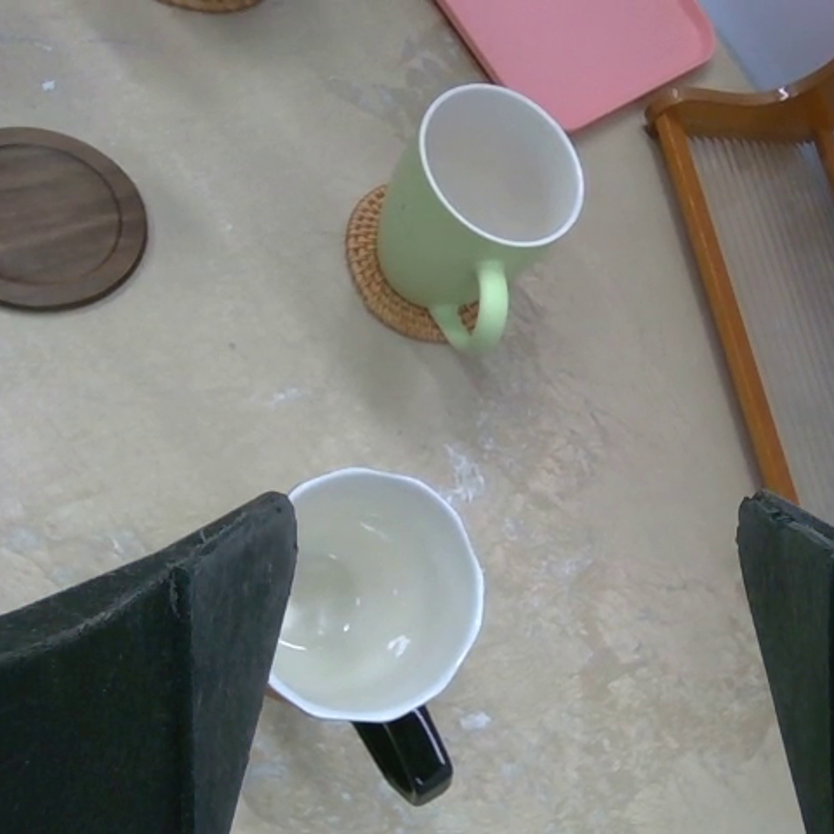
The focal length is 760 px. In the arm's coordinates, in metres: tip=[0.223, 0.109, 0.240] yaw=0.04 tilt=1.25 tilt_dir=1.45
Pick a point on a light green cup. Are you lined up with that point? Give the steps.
Light green cup: at (482, 204)
Where the gripper would land if it went straight down: (305, 605)
Offset right in the picture ≈ 0.062 m
Offset up in the picture ≈ 0.201 m
Picture right, in the arm's axes = (cos(yaw), sin(yaw)) = (cos(0.04), sin(0.04)) = (0.999, 0.040)
Picture up, in the arm's axes = (-sin(yaw), cos(yaw)) = (-0.040, 0.999)
Move = offset right × picture right + offset up × picture up = 0.062 × (0.999, 0.040) + 0.201 × (-0.040, 0.999) = (0.054, 0.203) m
Target = tip + move = (0.223, 0.109) + (0.054, 0.203) = (0.277, 0.312) m
Distance to move = √(0.054² + 0.203²) = 0.210 m
Lined up (within 0.02 m)? 0.210 ≥ 0.02, so no
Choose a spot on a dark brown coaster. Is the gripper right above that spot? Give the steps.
Dark brown coaster: at (26, 207)
Where the gripper would land if it went straight down: (305, 605)
Offset right in the picture ≈ -0.141 m
Offset up in the picture ≈ 0.170 m
Picture right, in the arm's axes = (cos(yaw), sin(yaw)) = (cos(0.04), sin(0.04)) = (0.999, 0.040)
Picture up, in the arm's axes = (-sin(yaw), cos(yaw)) = (-0.040, 0.999)
Move = offset right × picture right + offset up × picture up = -0.141 × (0.999, 0.040) + 0.170 × (-0.040, 0.999) = (-0.148, 0.164) m
Target = tip + move = (0.223, 0.109) + (-0.148, 0.164) = (0.075, 0.273) m
Distance to move = √((-0.148)² + 0.164²) = 0.221 m
Lined up (within 0.02 m)? 0.221 ≥ 0.02, so no
